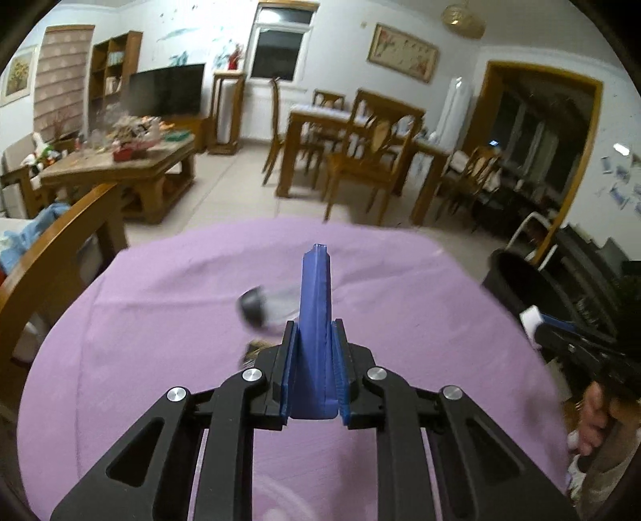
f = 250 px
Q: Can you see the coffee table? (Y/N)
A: Y
